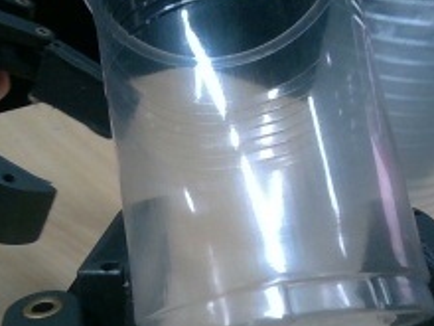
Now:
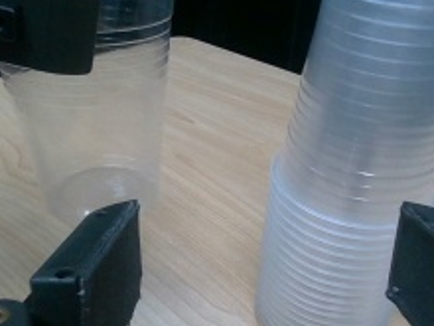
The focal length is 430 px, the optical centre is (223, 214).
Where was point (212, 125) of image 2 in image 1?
hidden
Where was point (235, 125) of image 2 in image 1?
hidden
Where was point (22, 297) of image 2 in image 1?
out of view
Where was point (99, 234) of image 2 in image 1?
on the gripper
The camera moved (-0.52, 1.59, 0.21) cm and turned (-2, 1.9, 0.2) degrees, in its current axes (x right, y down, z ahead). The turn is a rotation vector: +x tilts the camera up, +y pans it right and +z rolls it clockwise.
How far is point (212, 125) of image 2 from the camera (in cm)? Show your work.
Match in image 1: hidden, so can't triangulate
Depth: about 42.2 cm
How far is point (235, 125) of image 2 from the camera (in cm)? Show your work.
Match in image 1: hidden, so can't triangulate
Depth: about 42.5 cm
